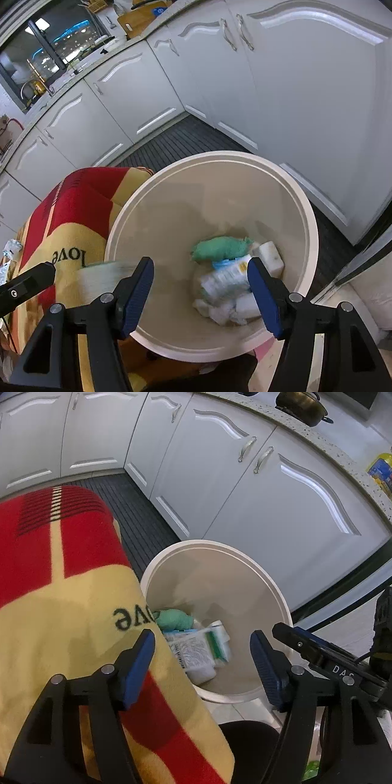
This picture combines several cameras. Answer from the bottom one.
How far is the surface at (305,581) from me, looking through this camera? About 49.1cm.
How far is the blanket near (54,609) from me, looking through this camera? About 10.7cm.
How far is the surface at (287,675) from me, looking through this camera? About 7.0cm.
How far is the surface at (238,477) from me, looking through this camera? About 52.6cm.
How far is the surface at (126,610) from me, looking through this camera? About 13.4cm.
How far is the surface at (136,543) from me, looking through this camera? About 82.3cm.
